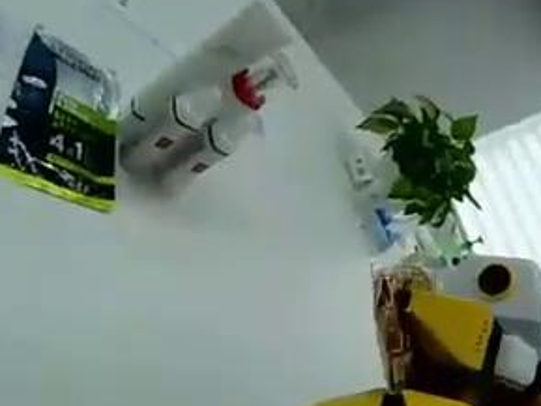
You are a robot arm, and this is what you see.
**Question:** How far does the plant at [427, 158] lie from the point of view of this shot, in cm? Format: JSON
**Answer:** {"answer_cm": 95.0}

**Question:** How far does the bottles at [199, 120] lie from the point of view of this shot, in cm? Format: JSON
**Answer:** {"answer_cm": 32.7}

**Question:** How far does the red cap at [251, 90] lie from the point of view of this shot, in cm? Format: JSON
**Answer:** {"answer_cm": 34.6}

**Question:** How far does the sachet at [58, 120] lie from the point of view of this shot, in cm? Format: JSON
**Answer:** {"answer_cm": 29.7}

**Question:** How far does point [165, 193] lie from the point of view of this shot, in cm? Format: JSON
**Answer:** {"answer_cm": 39.3}

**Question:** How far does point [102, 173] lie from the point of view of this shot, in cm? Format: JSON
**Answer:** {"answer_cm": 32.4}

